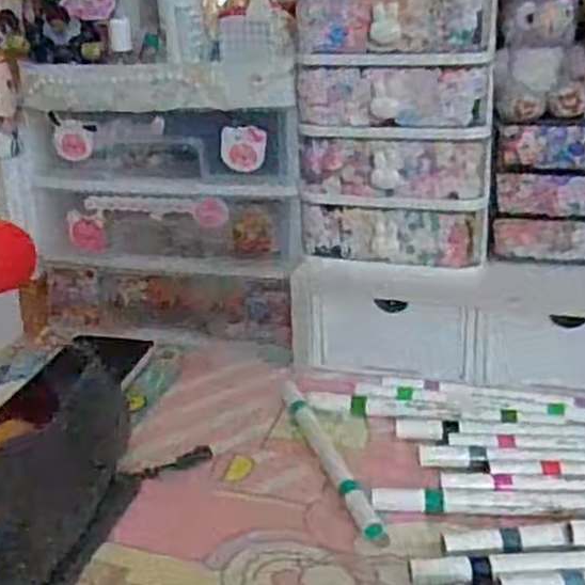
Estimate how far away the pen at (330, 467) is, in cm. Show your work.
Edge pixels: (284, 381), (379, 540)
Actual size parallel to the image plane ≈ 11.5 cm
Size in pixels = √((379 − 284)² + (540 − 381)²) = 185 px
Focal length ≈ 830 px
Distance = focal length × actual size / size in pixels = 830 × 11.5 / 185 = 51.6 cm
